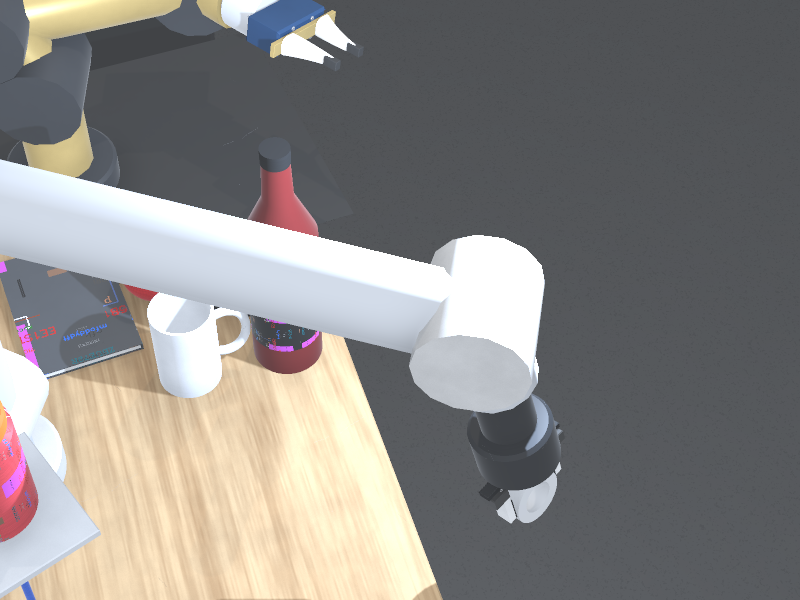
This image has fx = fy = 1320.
how far away is the mug at (193,351) from the camera in this shot
In feet, please. Digits only. 4.5
How far away from the viewer does the book at (67,317) sit, in feet? Digits only. 4.8
Calculate the distance from the mug at (193,351) to the book at (67,317). In feet, please. Digits only. 0.6
How much deeper does the surface at (511,553) sit in the image than the surface at (19,419), in feet? Digits only. 3.3
